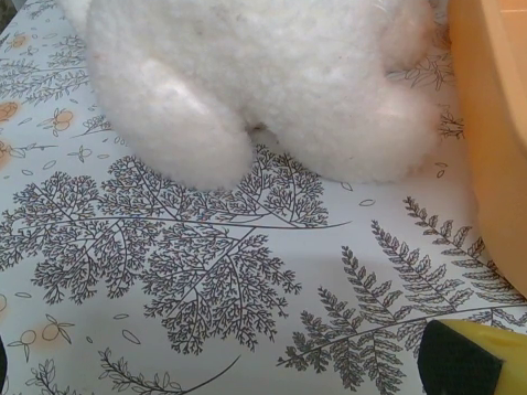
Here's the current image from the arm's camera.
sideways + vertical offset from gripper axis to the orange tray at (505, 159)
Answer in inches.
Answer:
Right by 3.6 in; up by 0.9 in
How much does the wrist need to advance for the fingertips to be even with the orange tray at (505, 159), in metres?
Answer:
0.052 m
